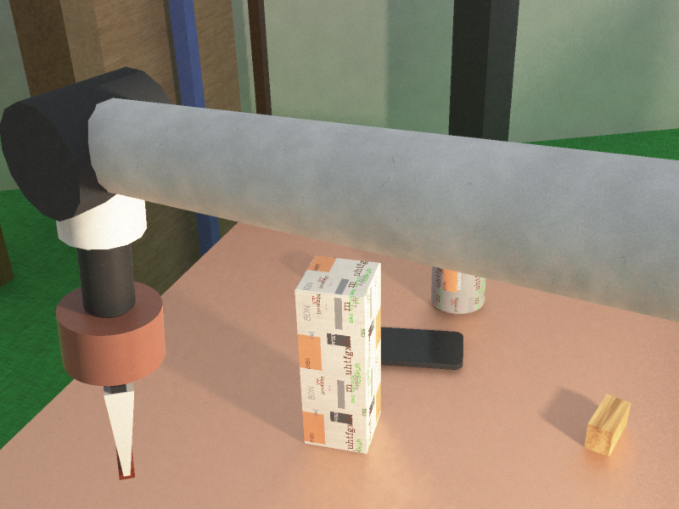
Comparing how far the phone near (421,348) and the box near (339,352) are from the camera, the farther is the phone.
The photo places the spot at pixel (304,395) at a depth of 85.3 centimeters.
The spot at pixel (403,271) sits 120.4 centimeters from the camera.
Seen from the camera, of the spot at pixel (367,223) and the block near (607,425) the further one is the block near (607,425).
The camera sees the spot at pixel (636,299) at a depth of 32.0 centimeters.
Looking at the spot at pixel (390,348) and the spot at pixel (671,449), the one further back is the spot at pixel (390,348).
